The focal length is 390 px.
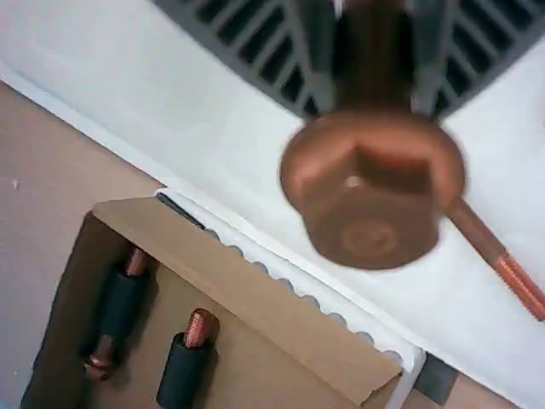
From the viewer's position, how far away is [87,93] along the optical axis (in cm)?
28.0

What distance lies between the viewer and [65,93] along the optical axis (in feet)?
0.92

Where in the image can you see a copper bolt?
(372, 188)

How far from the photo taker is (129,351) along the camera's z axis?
292 millimetres

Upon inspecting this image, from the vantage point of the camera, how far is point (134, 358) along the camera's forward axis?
29.2 cm
